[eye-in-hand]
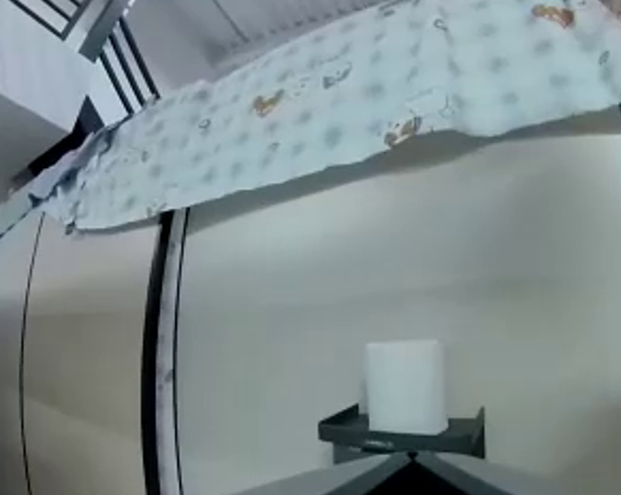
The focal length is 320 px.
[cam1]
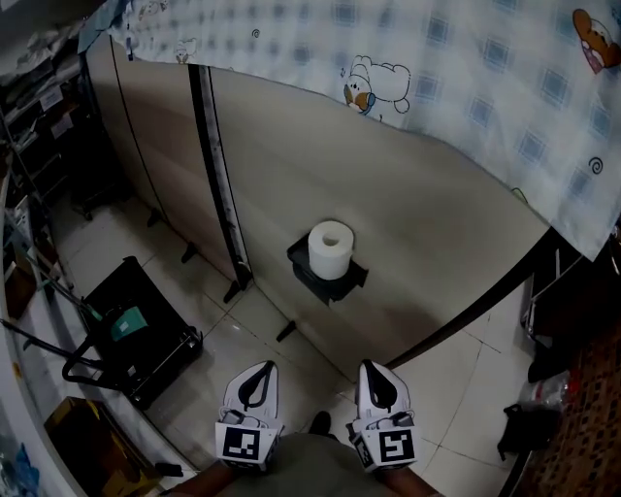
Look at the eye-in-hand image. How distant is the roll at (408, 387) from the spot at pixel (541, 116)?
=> Around 38.9 cm, point to point.
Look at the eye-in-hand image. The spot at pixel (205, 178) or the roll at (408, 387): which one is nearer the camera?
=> Going with the roll at (408, 387).
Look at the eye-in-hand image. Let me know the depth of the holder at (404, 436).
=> The camera is 27.2 cm from the holder at (404, 436).
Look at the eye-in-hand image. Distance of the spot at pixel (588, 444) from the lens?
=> Roughly 22.5 cm from the viewpoint.
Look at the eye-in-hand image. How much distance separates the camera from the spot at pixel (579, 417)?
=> Its depth is about 24.2 cm.
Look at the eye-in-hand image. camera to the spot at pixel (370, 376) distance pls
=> It's 33.0 cm away.
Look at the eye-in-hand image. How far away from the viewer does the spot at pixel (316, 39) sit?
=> The spot at pixel (316, 39) sits about 69.5 cm away.
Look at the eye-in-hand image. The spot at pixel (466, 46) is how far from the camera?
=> Approximately 46.1 cm.
